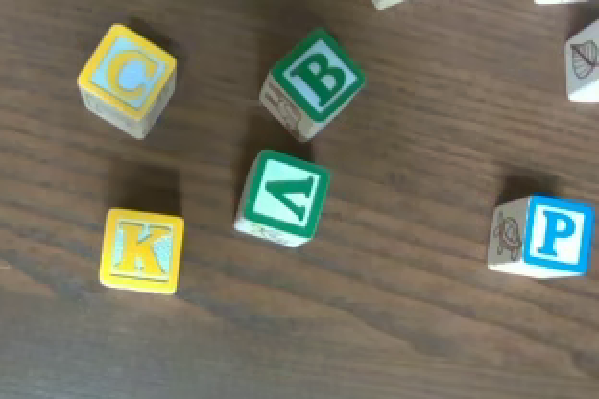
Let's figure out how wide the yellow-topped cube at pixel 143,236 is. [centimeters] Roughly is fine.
Something like 3 centimeters.
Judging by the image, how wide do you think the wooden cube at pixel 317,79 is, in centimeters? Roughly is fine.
Roughly 4 centimeters.
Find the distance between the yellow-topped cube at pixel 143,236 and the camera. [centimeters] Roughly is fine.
Depth: 24 centimeters.
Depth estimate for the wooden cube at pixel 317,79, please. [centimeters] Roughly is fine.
I'd say 25 centimeters.
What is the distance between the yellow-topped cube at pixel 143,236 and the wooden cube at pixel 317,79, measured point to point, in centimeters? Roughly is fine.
I get 10 centimeters.
